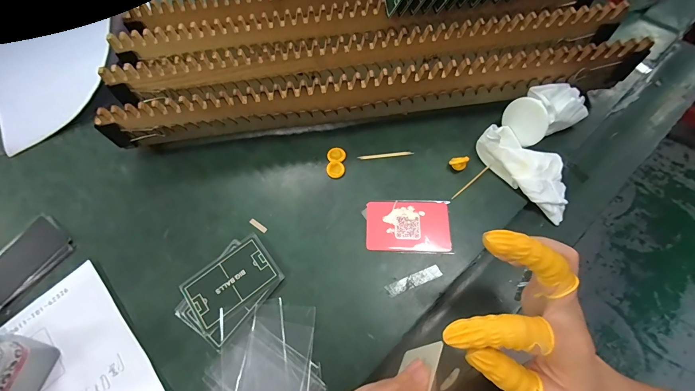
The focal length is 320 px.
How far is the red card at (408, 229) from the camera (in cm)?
33.5
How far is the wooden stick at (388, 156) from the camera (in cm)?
36.9
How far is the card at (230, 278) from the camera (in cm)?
31.7
